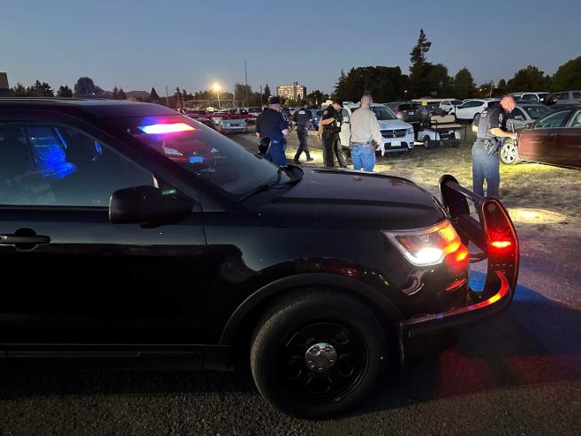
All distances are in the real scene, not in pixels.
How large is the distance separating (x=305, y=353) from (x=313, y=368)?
106 millimetres

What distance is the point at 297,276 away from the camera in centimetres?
219

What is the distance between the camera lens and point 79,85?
6801mm

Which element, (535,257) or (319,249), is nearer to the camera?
(319,249)

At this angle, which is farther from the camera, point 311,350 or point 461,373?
point 461,373

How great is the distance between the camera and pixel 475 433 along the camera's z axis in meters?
2.30

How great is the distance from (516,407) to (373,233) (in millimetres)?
1330

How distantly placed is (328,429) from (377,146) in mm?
5584

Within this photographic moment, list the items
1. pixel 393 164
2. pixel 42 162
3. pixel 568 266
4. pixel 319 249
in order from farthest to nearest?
pixel 393 164
pixel 568 266
pixel 42 162
pixel 319 249

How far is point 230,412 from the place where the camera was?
252 cm

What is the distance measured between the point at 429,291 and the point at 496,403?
33.1 inches

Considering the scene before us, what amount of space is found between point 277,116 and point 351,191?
20.1ft

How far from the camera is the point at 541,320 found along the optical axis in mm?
3483

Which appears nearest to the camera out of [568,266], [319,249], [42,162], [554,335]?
[319,249]

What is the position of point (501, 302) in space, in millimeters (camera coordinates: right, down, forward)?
(1218, 488, 2547)

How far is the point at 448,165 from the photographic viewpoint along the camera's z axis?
11.8 m

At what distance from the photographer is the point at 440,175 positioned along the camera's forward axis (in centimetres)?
1020

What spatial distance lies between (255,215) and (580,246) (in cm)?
460

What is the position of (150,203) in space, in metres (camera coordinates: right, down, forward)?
(-0.67, -0.07, 2.11)

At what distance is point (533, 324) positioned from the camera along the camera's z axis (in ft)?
11.3

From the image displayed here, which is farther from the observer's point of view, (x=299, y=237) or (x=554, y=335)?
(x=554, y=335)

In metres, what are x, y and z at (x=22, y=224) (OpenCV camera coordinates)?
(-1.35, 0.03, 2.22)

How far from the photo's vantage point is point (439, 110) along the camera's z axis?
26.9 metres
